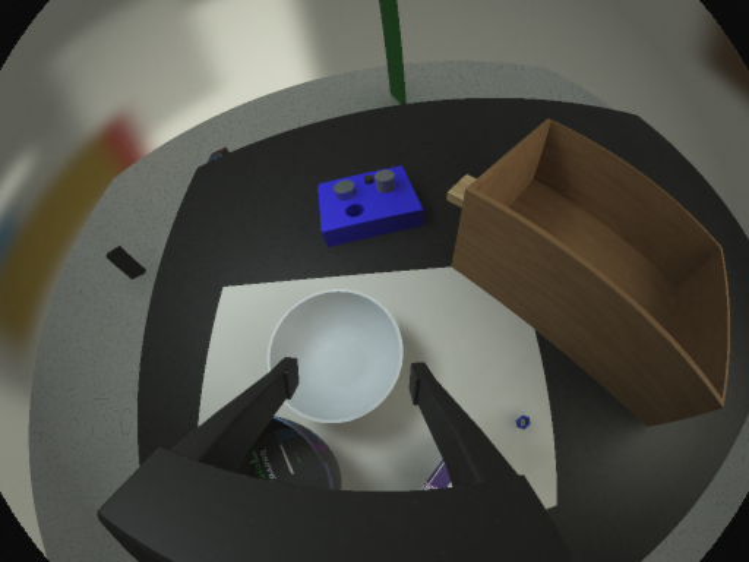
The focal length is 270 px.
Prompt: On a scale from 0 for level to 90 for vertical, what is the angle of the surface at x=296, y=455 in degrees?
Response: 0

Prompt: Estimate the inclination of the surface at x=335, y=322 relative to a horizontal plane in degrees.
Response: 41

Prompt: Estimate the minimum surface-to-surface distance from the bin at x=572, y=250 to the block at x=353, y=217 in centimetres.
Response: 7.0

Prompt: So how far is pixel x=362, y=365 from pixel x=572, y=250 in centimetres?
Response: 22.3

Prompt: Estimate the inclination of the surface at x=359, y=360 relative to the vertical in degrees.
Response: 89

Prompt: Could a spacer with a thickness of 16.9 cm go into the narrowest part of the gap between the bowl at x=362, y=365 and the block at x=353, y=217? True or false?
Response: False

